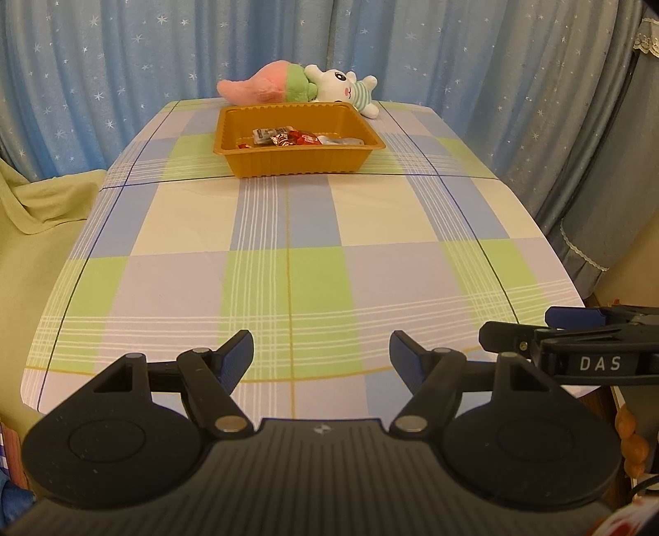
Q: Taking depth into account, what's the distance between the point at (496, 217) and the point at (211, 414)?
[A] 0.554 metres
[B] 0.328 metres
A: A
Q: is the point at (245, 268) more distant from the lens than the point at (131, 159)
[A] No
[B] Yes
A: A
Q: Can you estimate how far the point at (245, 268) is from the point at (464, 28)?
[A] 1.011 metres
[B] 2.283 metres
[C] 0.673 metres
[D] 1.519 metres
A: A
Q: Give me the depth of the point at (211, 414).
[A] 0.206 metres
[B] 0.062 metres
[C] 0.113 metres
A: B
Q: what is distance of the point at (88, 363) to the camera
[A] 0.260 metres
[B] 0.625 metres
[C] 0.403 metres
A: A
